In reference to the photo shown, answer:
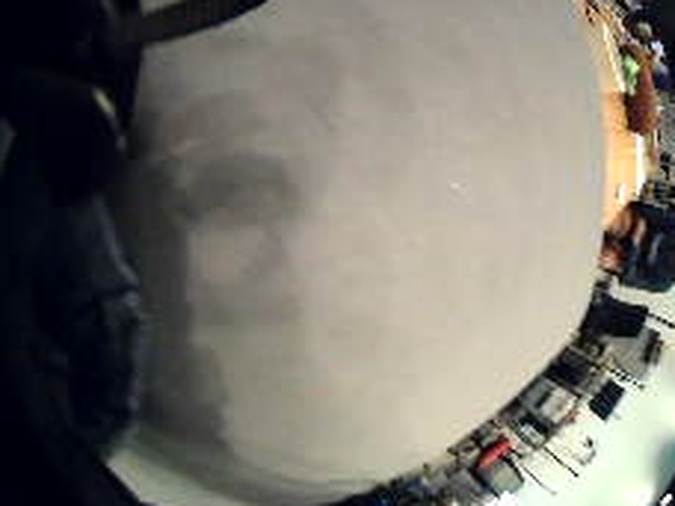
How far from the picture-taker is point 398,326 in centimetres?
7.2

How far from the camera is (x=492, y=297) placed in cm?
8.6

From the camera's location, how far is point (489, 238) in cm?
7.3

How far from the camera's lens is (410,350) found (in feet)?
0.254

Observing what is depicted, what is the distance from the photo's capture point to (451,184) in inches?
2.39

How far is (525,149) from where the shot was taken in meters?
0.067

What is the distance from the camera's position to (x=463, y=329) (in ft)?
0.279

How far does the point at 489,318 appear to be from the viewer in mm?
91

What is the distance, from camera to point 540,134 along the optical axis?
0.067m
